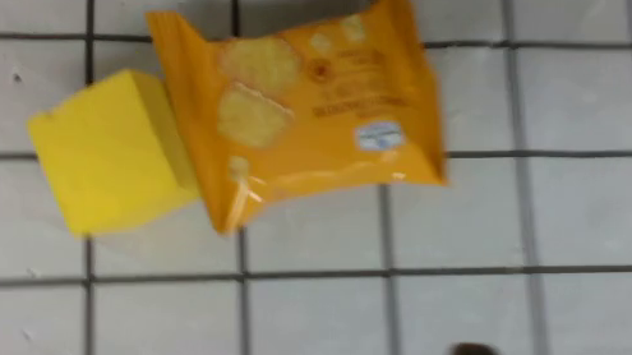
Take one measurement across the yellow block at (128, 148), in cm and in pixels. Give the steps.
Real span ≈ 3.9 cm
Endpoints: (49, 182), (175, 129)
Apparent span = √((175 - 49)² + (182 - 129)²) = 137 px
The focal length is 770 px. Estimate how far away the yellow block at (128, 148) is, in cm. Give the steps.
Distance from the camera = focal length · real span / apparent span = 770 · 3.9 / 137 = 21.9 cm
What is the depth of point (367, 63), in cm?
25.0
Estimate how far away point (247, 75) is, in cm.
23.8
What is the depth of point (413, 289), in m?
0.26
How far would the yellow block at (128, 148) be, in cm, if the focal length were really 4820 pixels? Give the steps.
Distance from the camera = focal length · real span / apparent span = 4820 · 3.9 / 137 = 137.2 cm
